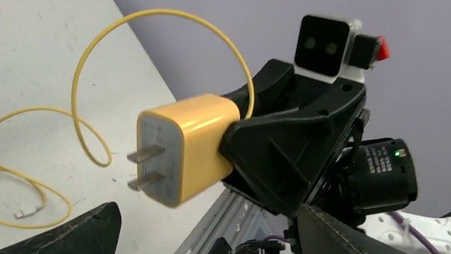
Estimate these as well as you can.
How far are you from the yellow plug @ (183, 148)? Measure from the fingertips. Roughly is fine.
0.03 m
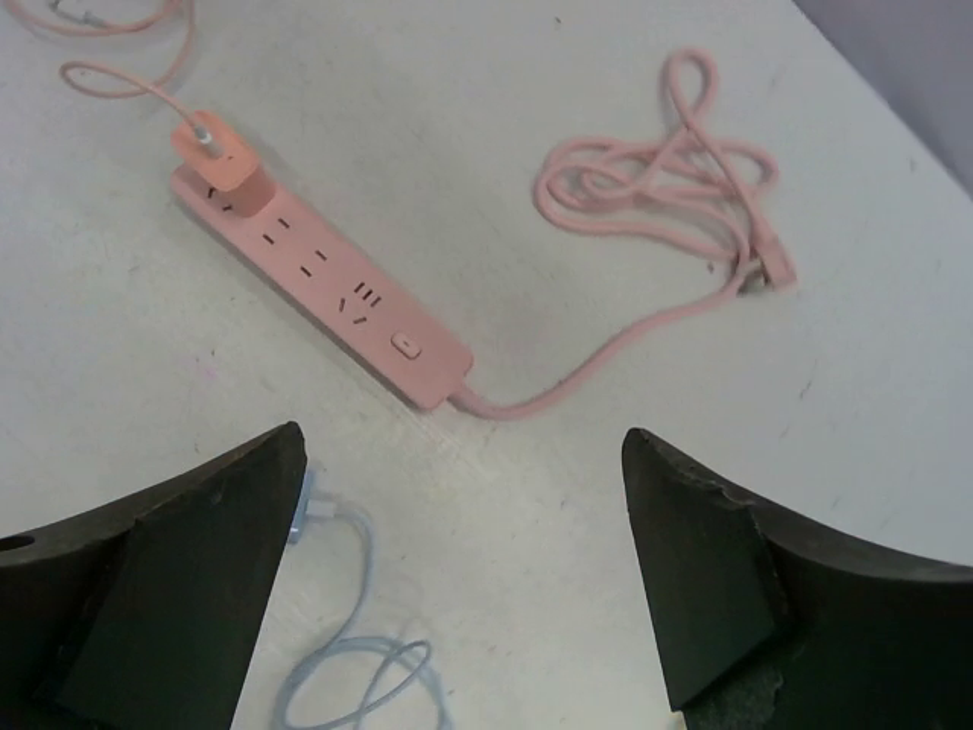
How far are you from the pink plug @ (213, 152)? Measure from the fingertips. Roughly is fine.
0.24 m
